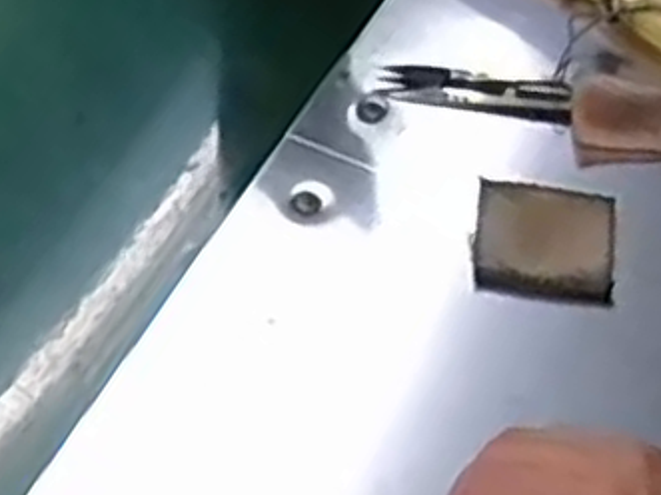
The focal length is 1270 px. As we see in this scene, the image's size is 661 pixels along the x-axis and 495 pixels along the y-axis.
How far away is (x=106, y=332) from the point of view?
1.886 feet

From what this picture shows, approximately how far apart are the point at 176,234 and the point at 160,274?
0.021 meters

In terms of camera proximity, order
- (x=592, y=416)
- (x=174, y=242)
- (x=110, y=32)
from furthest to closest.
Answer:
(x=110, y=32) > (x=174, y=242) > (x=592, y=416)

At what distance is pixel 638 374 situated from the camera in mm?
536

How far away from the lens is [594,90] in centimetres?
59.5

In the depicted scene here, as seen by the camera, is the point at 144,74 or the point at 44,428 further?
the point at 144,74

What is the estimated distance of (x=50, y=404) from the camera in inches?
21.97

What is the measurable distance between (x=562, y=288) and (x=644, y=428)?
0.067m

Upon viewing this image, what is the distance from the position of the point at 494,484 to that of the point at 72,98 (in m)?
0.317

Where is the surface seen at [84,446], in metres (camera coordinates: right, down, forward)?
(-0.254, 0.205, 1.340)

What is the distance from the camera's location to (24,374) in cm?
55.5

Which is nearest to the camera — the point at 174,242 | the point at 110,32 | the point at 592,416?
the point at 592,416

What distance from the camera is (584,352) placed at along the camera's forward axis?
0.545m

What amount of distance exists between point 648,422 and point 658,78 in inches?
7.48

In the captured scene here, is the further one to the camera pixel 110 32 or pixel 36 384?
pixel 110 32

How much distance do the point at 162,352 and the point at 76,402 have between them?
71.0 centimetres

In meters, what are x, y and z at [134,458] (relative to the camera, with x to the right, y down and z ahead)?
(-0.200, 0.214, 1.319)

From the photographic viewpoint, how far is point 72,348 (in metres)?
0.566

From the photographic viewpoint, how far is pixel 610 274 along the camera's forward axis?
1.777ft

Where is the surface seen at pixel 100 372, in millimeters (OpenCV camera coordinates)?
(-102, 55, 570)

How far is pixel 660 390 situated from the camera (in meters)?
0.531

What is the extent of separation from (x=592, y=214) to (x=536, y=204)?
2.5 centimetres

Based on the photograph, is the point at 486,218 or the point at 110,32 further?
the point at 110,32
